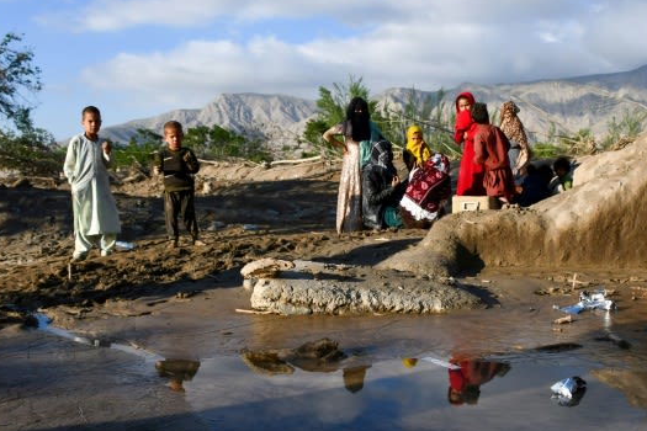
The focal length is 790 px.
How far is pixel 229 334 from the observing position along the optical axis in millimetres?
5347

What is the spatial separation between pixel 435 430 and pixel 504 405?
49 centimetres

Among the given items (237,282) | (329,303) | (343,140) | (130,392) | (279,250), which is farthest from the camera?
(343,140)

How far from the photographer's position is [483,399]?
380 centimetres

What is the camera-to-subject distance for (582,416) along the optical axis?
11.4ft

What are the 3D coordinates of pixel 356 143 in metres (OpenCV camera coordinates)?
(0.39, -0.84, 9.26)

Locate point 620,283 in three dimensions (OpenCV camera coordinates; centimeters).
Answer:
(244, 56, 636)

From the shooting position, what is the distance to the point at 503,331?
203 inches

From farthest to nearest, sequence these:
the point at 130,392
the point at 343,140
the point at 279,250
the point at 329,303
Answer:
the point at 343,140
the point at 279,250
the point at 329,303
the point at 130,392

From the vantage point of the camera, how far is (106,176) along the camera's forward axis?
8.23m

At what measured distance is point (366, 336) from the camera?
5.15 meters

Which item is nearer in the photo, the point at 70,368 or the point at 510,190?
the point at 70,368

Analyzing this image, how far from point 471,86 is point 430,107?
66.5 feet

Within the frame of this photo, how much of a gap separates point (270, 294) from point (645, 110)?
497 cm

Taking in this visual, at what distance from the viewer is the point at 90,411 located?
3.68 metres

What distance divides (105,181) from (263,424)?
525cm

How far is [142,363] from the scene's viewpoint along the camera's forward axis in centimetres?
463

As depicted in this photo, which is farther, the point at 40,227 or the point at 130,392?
the point at 40,227

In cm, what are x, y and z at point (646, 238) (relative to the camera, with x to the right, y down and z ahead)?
(285, 20, 683)

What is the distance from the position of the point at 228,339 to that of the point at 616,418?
2.63 metres

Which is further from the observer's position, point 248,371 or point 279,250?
point 279,250

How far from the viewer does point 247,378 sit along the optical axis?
429 centimetres

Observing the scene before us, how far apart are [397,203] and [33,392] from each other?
595 centimetres
